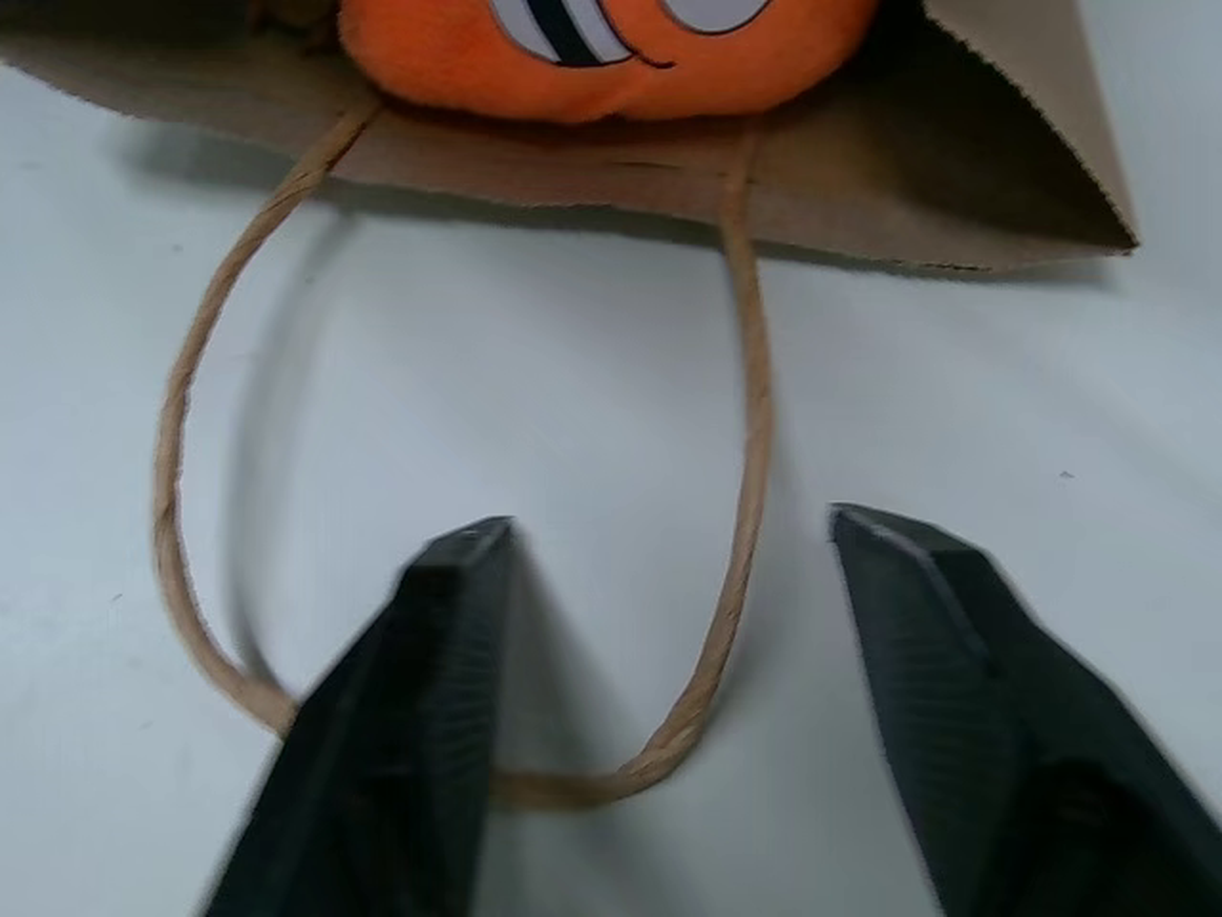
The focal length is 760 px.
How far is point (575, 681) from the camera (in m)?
0.095
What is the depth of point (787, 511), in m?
0.104
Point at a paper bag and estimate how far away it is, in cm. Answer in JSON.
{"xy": [875, 161], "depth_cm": 13.0}
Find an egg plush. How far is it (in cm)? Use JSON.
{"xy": [569, 62], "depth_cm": 11.1}
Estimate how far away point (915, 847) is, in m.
0.074
